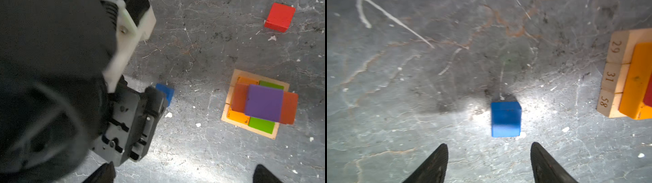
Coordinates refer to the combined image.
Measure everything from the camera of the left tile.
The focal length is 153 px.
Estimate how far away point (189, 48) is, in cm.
26.0
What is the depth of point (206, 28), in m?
0.256
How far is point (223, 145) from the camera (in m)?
0.235
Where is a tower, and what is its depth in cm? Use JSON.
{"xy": [258, 104], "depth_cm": 14.7}
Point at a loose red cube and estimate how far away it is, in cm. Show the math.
Position in the image: (279, 17)
Edges: (269, 13), (290, 21)
Apparent span = √((290 − 269)² + (21 − 13)²) = 22 px
Real span ≈ 3.1 cm
Distance from the camera = focal length × real span / apparent span = 153 × 3.1 / 22 = 21.6 cm
